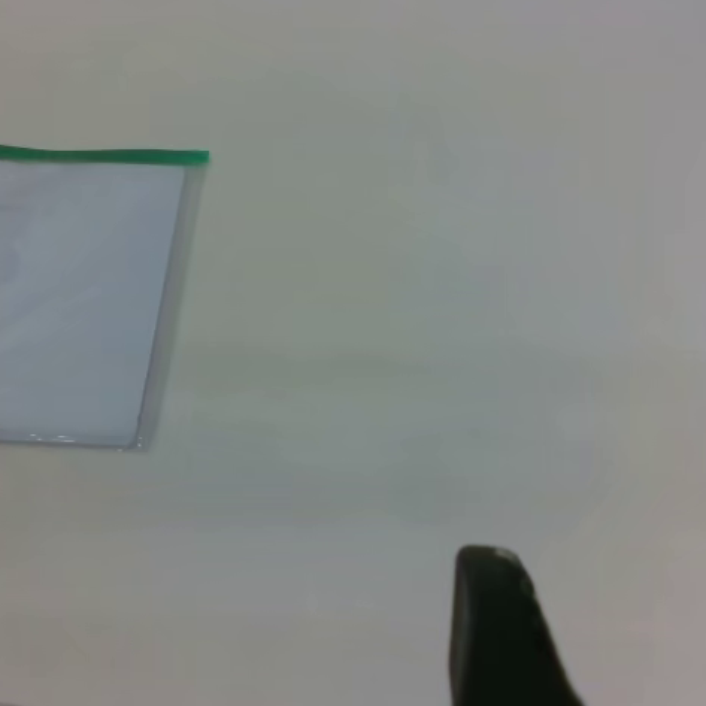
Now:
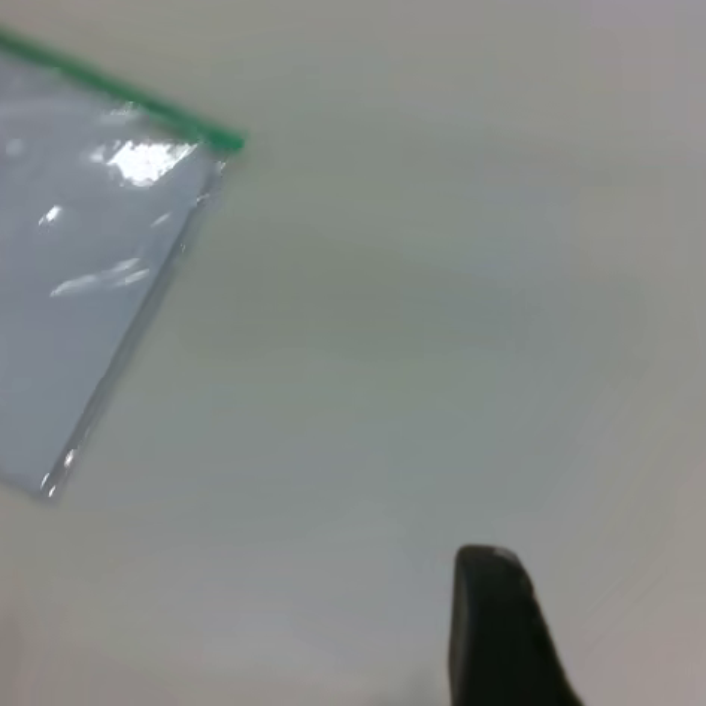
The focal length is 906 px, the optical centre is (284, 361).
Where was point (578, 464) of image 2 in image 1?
[533, 390]
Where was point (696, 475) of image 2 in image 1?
[636, 389]
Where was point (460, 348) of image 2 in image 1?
[422, 310]
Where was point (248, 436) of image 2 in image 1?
[245, 394]
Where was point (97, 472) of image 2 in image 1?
[114, 434]
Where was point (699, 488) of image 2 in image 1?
[640, 399]
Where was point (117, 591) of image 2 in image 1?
[138, 529]
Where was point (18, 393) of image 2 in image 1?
[41, 378]
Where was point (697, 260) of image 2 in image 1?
[614, 228]
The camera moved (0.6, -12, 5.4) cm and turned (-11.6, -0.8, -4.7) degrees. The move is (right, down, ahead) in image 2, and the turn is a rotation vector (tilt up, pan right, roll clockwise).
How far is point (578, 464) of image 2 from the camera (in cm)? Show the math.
Match in image 1: (533, 390)
Lens distortion: small
Without the rotation = (533, 390) rotated by (11.6, 0.8, 4.7) degrees = (554, 226)
Disparity in y = 226 - 464 = -238 px
Pixels from centre = 226 - 361 = -135 px
Depth = (focal length * move down - pixels from centre * move ahead) / disparity = (906 * (-12) - (-135) * 5.4) / (-238) = (-10872 - (-729)) / (-238) = -10143 / (-238) = 42.6 cm
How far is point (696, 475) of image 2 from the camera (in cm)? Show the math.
Match in image 1: (636, 389)
Lens distortion: small
Without the rotation = (636, 389) rotated by (11.6, 0.8, 4.7) degrees = (659, 234)
Disparity in y = 234 - 475 = -241 px
Pixels from centre = 234 - 361 = -127 px
Depth = (focal length * move down - pixels from centre * move ahead) / disparity = (906 * (-12) - (-127) * 5.4) / (-241) = (-10872 - (-685.8)) / (-241) = -10186.2 / (-241) = 42.3 cm
